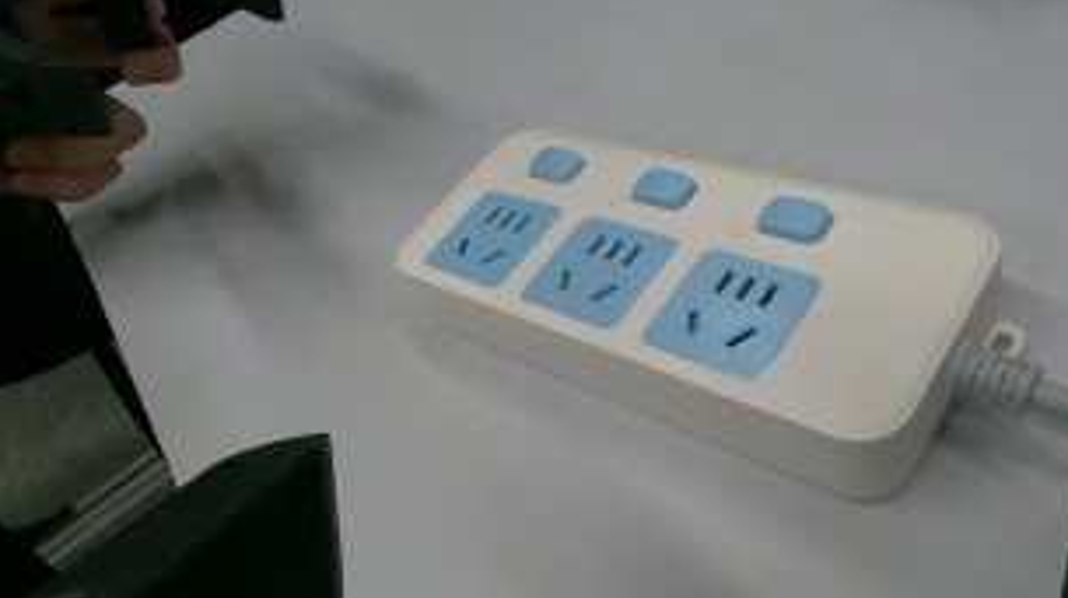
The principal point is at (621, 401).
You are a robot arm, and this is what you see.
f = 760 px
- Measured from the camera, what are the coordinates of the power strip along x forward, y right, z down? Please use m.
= (0.186, 0.032, -0.024)
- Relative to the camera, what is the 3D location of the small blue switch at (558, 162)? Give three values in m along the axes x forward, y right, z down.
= (0.240, -0.020, -0.075)
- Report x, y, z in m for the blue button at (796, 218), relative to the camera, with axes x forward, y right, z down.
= (0.195, 0.045, -0.047)
